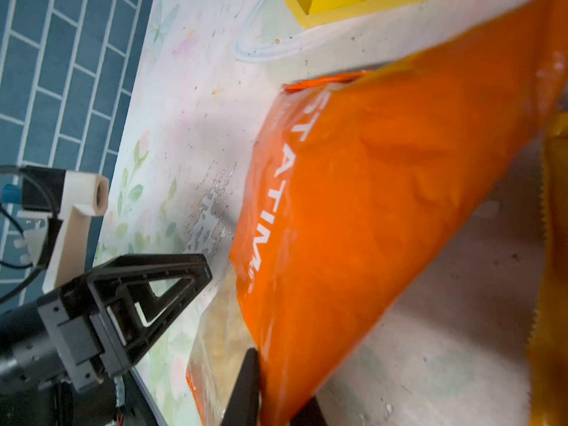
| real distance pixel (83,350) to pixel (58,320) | 2 centimeters. |
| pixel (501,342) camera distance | 13 centimeters. |
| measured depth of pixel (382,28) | 19 centimeters. |
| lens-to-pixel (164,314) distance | 20 centimeters. |
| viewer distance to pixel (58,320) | 13 centimeters. |
